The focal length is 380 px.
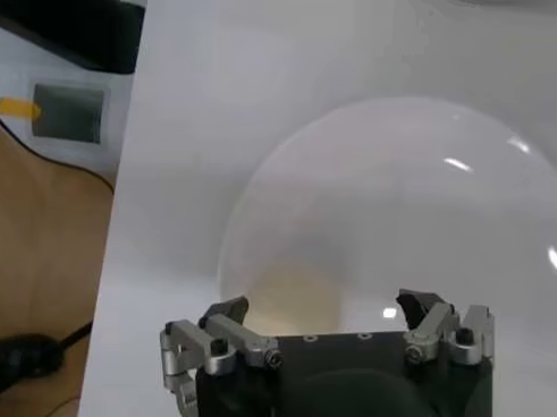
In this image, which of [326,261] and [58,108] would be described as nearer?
[326,261]

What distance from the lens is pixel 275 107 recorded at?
1.134ft

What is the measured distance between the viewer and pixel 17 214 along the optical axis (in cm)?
111.4

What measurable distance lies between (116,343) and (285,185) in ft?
0.656

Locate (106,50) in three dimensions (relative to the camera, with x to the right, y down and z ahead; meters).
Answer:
(-0.380, -0.350, 0.862)

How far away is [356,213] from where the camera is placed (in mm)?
324

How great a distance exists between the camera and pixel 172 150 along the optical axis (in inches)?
13.62

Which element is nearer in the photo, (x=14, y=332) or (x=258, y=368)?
(x=258, y=368)

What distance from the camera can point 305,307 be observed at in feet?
1.051

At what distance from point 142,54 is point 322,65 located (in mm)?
167

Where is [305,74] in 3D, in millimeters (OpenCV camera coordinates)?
(26, -124, 348)

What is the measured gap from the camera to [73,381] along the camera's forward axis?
107.7 centimetres

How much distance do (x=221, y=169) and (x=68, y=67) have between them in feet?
2.498

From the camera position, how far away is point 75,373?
3.537ft

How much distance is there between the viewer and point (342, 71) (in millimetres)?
346

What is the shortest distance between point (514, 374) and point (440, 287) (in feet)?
0.314

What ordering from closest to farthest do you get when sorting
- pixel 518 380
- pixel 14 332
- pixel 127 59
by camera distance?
pixel 518 380, pixel 127 59, pixel 14 332

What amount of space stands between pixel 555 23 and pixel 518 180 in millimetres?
165

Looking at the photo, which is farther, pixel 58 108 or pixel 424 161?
pixel 58 108

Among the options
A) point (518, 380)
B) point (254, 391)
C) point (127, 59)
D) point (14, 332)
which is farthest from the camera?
point (14, 332)

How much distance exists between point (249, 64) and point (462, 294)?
0.281 meters

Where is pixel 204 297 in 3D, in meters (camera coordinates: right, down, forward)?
(-0.063, 0.077, 0.331)

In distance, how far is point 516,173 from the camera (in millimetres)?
312
